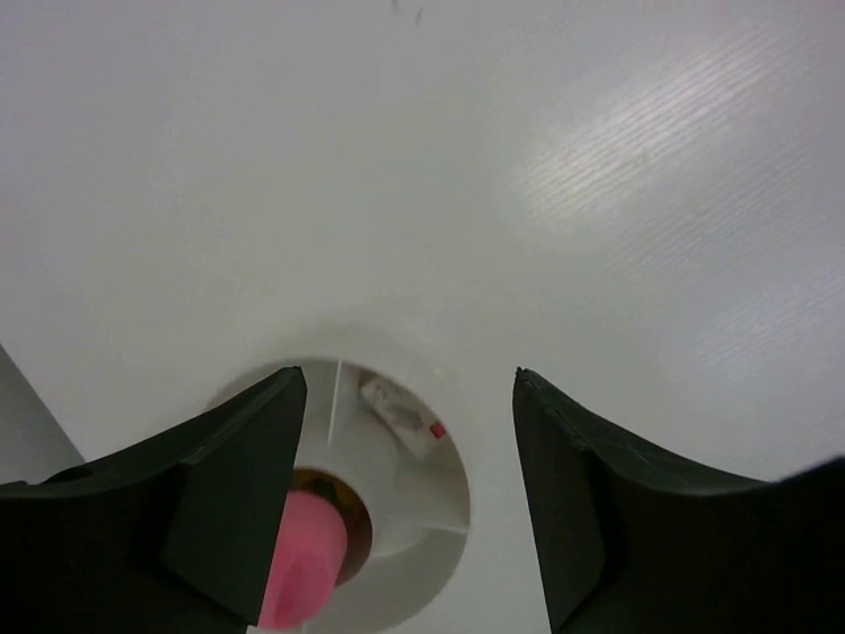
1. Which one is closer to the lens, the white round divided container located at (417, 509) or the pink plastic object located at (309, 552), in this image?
Should be the pink plastic object.
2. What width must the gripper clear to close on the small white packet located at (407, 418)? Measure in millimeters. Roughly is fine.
23 mm wide.
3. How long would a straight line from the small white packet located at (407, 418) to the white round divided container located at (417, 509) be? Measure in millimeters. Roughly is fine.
About 56 mm apart.
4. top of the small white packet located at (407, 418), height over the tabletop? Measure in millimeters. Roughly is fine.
Its top is 46 mm up.
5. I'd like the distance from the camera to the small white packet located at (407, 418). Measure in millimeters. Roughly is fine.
I'd say 294 mm.
